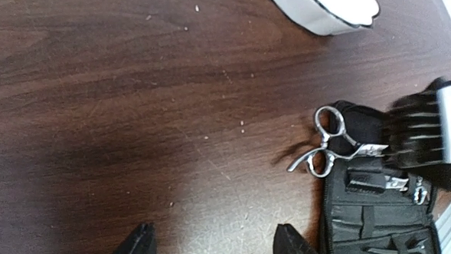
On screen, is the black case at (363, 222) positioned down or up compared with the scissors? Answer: down
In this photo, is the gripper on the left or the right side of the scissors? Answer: left
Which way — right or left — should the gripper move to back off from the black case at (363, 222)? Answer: left
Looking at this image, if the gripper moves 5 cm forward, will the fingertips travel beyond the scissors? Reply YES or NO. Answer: NO
